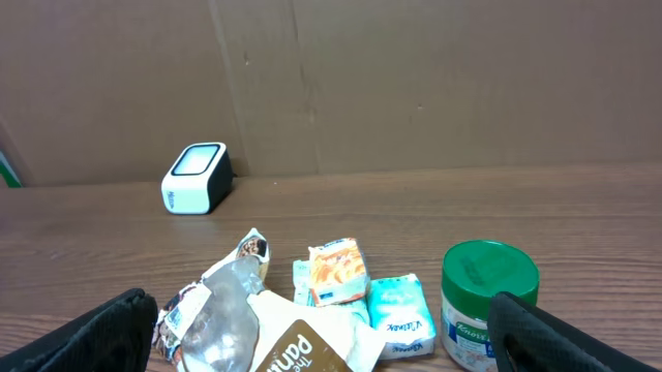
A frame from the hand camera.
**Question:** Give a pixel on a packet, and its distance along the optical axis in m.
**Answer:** [338, 271], 0.306 m

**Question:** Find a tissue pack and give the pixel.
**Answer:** [402, 316]

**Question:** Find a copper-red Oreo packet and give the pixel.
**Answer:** This image doesn't seem to have a copper-red Oreo packet in it.

